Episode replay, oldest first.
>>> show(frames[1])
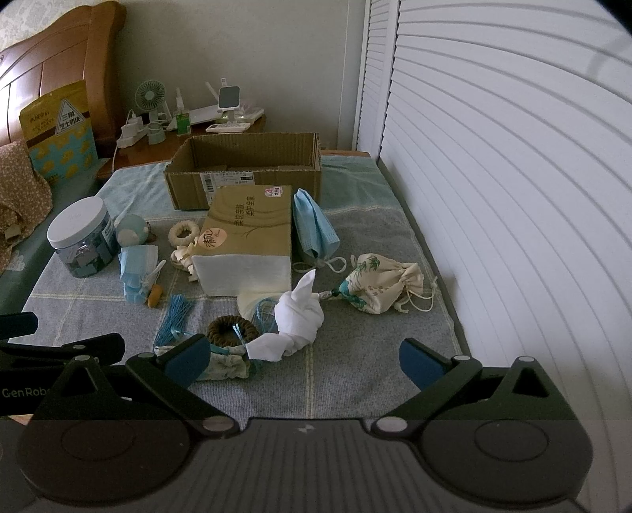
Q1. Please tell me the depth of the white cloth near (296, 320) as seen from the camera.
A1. 25.3 cm

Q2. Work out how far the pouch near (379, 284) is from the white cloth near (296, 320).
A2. 9.0 cm

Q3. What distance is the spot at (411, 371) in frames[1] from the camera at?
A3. 11.6 cm

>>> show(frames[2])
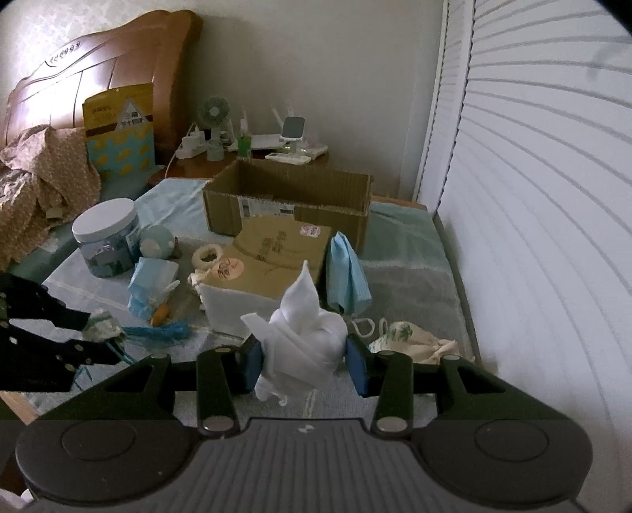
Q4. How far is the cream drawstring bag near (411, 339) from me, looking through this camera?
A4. 23.5 cm

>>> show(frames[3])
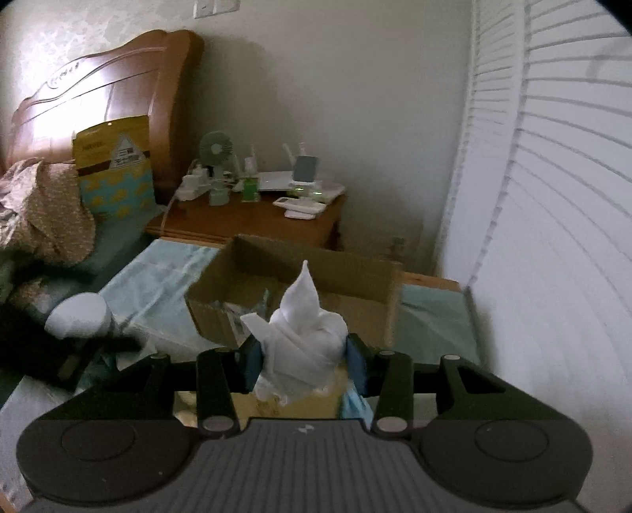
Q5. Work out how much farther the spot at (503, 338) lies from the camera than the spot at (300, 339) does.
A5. 16.5 cm

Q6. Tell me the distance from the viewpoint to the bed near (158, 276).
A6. 43.9 cm

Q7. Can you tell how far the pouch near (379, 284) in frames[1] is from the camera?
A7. 28.4 cm

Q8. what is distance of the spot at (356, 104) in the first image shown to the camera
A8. 92.8 cm

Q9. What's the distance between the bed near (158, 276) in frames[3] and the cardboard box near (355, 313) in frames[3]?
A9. 31.4 cm

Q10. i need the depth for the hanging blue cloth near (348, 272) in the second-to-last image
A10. 28.8 cm

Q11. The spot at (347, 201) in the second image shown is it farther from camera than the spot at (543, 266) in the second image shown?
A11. Yes

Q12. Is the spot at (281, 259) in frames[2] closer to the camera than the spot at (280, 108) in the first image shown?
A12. Yes

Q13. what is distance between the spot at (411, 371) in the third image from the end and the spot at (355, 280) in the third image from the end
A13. 17.1 cm

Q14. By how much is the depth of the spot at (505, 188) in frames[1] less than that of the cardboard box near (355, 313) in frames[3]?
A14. 15.8 cm

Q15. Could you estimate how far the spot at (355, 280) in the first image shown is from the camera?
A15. 28.4 cm

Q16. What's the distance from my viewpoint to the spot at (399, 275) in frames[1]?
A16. 29.1 cm

